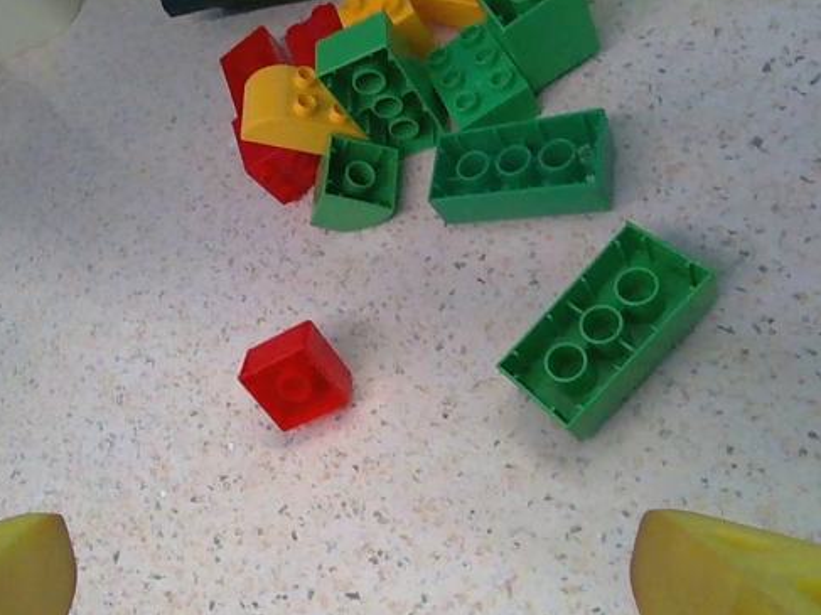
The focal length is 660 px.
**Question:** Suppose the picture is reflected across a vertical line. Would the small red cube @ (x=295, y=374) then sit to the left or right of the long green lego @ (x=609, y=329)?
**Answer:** right

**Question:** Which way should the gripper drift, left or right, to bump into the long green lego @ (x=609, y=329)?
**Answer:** right

